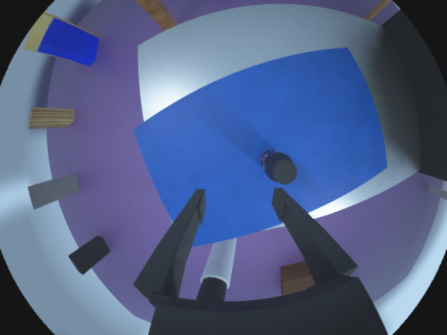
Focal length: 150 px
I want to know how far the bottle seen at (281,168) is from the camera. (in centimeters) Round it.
17 cm
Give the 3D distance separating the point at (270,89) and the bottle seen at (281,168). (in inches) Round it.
7 in
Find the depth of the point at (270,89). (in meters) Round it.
0.26 m
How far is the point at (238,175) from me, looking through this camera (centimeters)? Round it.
30 cm
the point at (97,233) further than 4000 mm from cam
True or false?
false
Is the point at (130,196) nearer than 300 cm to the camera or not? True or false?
true
